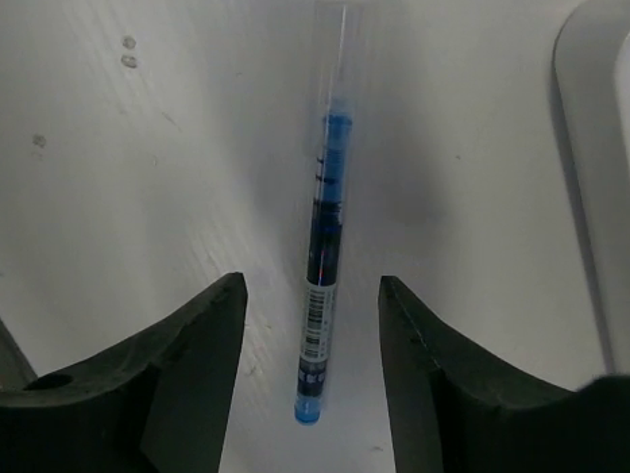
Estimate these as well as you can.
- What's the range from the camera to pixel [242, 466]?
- roughly 21.2 centimetres
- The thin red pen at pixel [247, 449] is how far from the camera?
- I don't see any thin red pen in this image.
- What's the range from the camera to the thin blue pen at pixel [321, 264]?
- roughly 16.9 centimetres
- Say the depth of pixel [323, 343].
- roughly 18.3 centimetres
